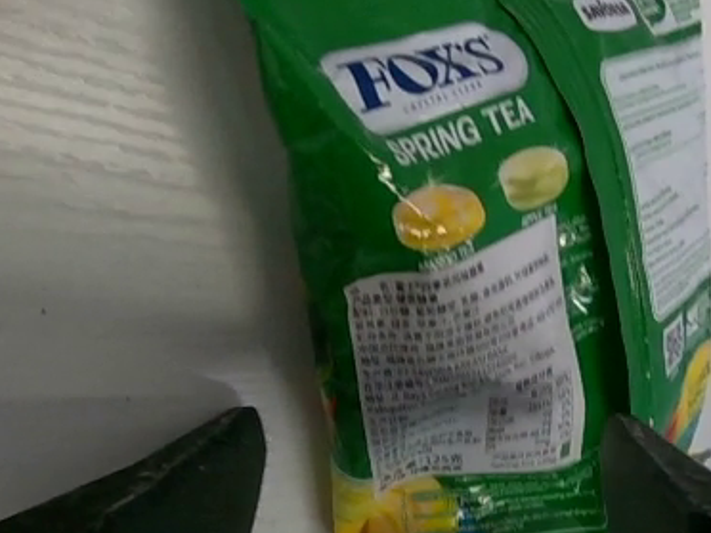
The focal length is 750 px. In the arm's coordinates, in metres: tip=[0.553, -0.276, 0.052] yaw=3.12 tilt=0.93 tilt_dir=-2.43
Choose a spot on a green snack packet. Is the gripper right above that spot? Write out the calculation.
Green snack packet: at (471, 260)
Spot straight below the gripper: (427, 427)
Offset right in the image ≈ 0.004 m
Offset up in the image ≈ 0.035 m
Image right, in the arm's axes = (cos(yaw), sin(yaw)) = (cos(3.12), sin(3.12)) = (-1.000, 0.022)
Image up, in the arm's axes = (-sin(yaw), cos(yaw)) = (-0.022, -1.000)
Move = offset right * image right + offset up * image up = 0.004 * (-1.000, 0.022) + 0.035 * (-0.022, -1.000) = (-0.005, -0.035) m
New position = tip + move = (0.553, -0.276) + (-0.005, -0.035) = (0.548, -0.311) m
Distance to move = sqrt((-0.005)^2 + (-0.035)^2) = 0.035 m
Lined up (within 0.02 m)? 0.035 >= 0.02, so no
